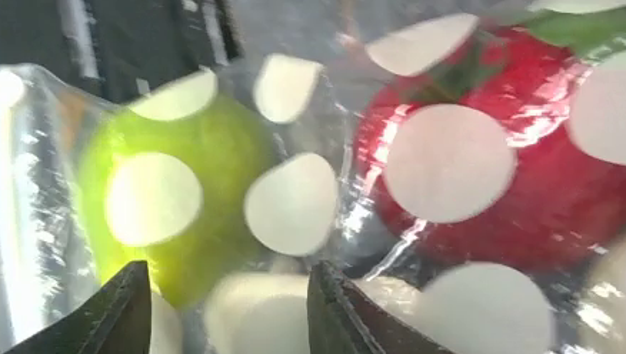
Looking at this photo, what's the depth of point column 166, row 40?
Around 10.8 in.
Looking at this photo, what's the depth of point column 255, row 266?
Around 6.3 in.
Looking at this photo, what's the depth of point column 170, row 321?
Around 6.2 in.
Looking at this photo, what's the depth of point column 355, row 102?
Around 6.6 in.
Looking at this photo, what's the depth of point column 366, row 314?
Around 4.2 in.
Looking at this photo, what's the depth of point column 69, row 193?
Around 8.7 in.
